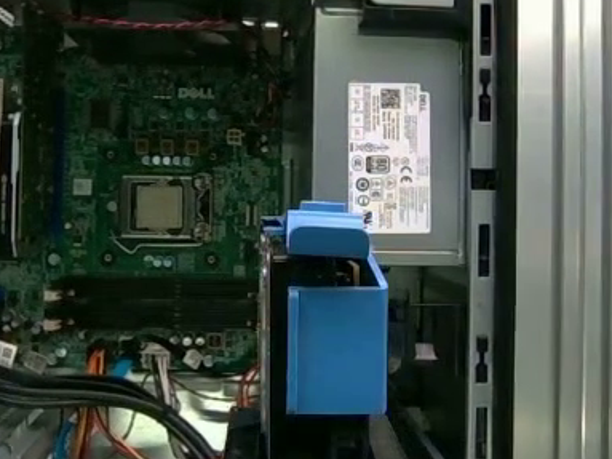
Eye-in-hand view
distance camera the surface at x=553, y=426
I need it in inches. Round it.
20
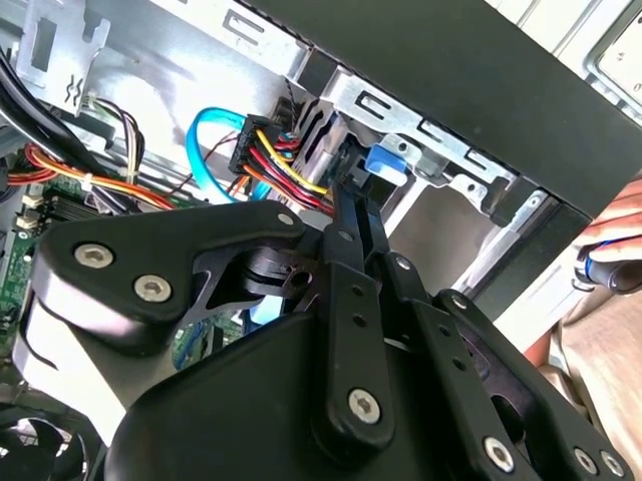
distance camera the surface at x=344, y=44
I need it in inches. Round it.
5
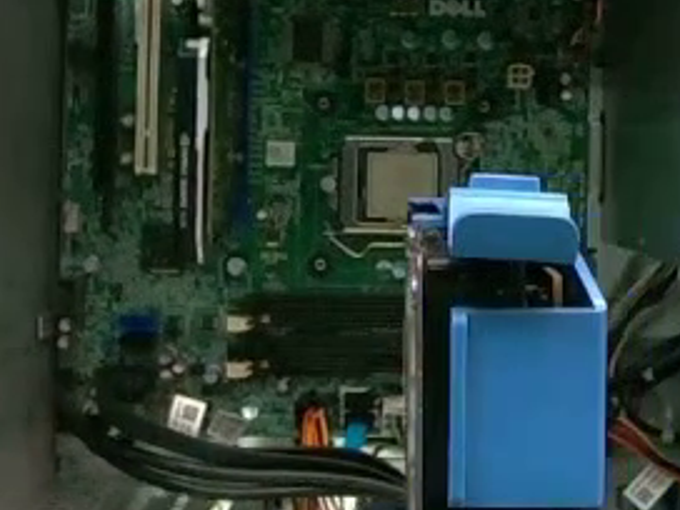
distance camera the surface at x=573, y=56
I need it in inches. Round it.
18
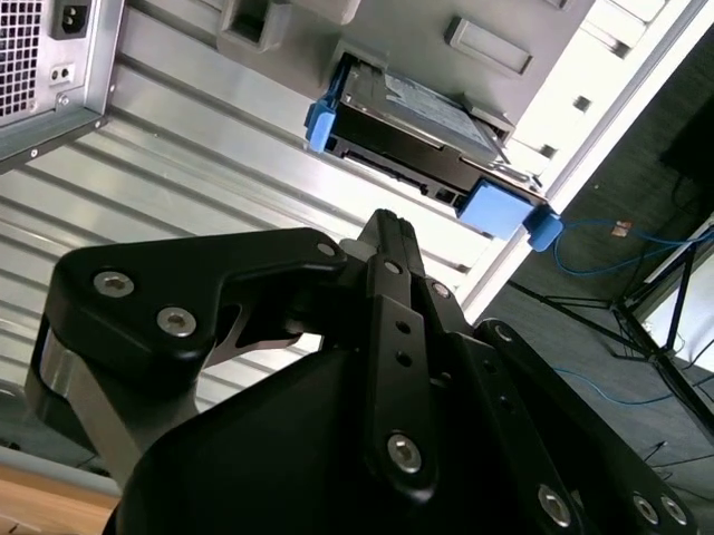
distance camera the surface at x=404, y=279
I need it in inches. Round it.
5
